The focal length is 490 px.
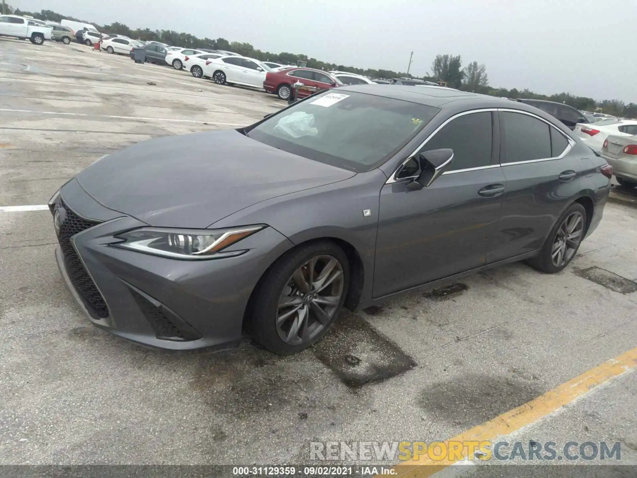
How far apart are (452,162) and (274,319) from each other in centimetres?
179

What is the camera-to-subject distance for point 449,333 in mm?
3682

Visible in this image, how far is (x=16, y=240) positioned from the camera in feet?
13.6

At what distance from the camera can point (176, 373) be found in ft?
9.20

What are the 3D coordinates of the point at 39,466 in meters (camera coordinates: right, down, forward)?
(-1.19, 0.97, 2.11)

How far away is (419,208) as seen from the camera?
336cm

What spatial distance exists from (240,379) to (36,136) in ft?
22.9

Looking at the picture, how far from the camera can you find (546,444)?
8.87 feet

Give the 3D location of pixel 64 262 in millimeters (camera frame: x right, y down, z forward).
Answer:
(-1538, 140, 2994)

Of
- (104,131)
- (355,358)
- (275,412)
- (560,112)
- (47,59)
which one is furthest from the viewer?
(47,59)

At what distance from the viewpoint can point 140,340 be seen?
8.64ft

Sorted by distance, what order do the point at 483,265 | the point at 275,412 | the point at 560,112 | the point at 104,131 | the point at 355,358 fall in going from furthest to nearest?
1. the point at 560,112
2. the point at 104,131
3. the point at 483,265
4. the point at 355,358
5. the point at 275,412

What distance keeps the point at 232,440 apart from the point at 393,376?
112cm

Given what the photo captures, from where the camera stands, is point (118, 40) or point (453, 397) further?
point (118, 40)

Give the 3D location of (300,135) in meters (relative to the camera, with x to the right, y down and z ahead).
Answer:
(-0.14, -0.81, 3.87)

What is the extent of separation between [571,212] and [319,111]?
2.72 m

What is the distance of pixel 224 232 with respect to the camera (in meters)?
2.57

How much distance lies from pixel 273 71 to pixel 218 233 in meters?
24.0

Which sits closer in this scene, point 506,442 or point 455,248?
point 506,442

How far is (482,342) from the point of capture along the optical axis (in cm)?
364

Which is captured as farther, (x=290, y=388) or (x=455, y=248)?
(x=455, y=248)

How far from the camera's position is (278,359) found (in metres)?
3.05

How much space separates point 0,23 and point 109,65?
63.7 feet
